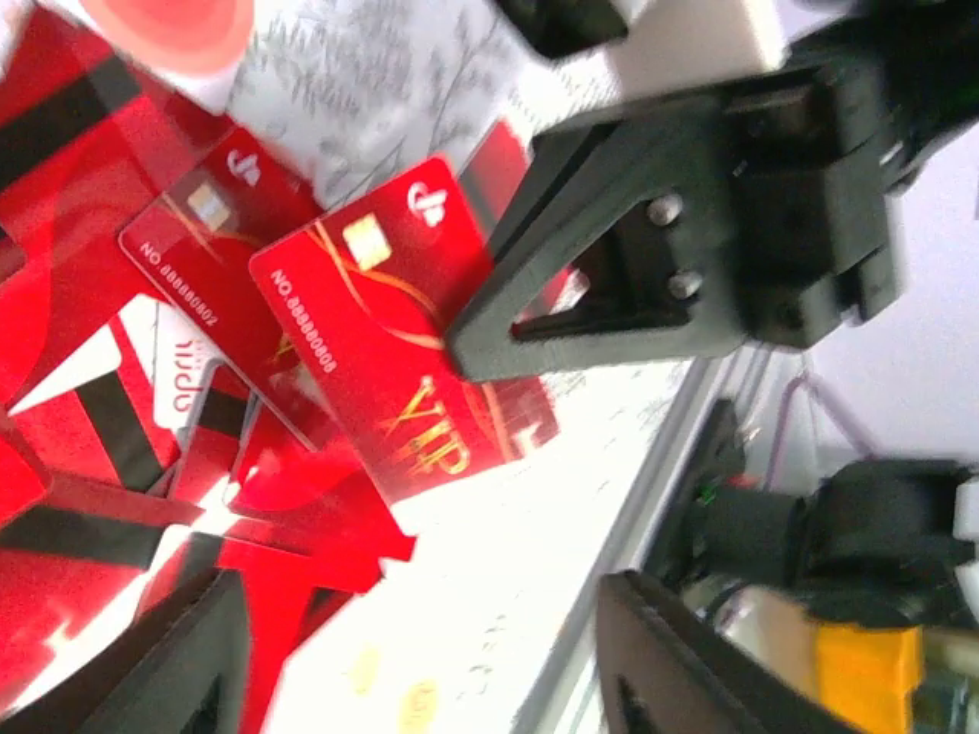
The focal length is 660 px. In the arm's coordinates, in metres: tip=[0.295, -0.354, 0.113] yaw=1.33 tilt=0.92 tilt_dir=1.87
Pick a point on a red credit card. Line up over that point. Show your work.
Red credit card: at (369, 279)
Going straight down, the gripper lands at: (121, 505)
Gap right in the image ≈ 0.039 m
Gap up in the image ≈ 0.055 m
Image right, in the arm's axes = (cos(yaw), sin(yaw)) = (cos(1.33), sin(1.33)) = (0.238, 0.971)
Image up, in the arm's axes = (-sin(yaw), cos(yaw)) = (-0.971, 0.238)
Move = gap right × image right + gap up × image up = 0.039 × (0.238, 0.971) + 0.055 × (-0.971, 0.238) = (-0.044, 0.051) m
Target = tip + move = (0.295, -0.354) + (-0.044, 0.051) = (0.251, -0.303) m
Distance to move = √((-0.044)² + 0.051²) = 0.067 m
Lined up before the move (within 0.02 m)? 0.067 ≥ 0.02, so no
